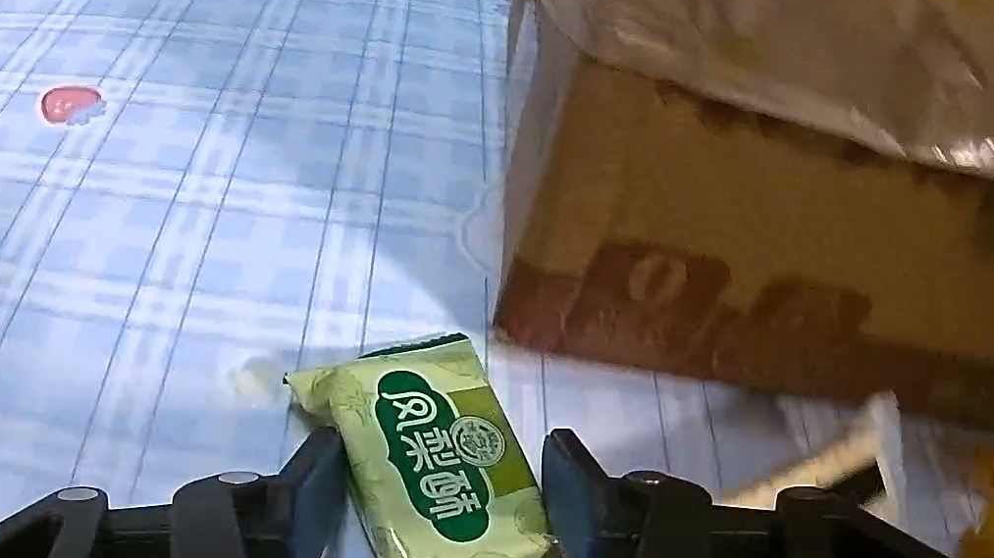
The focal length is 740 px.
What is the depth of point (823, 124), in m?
0.131
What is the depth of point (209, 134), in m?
0.257
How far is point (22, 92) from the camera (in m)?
0.258
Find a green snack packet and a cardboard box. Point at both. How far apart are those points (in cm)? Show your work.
Green snack packet: at (447, 497), depth ~ 15.3 cm
Cardboard box: at (677, 231), depth ~ 16.2 cm
Difference across the image ~ 7.8 cm
Depth difference = 16.2 - 15.3 = 0.9 cm
Total distance = sqrt(difference across the image**2 + depth difference**2) = sqrt(7.8**2 + 0.9**2) = 7.9 cm
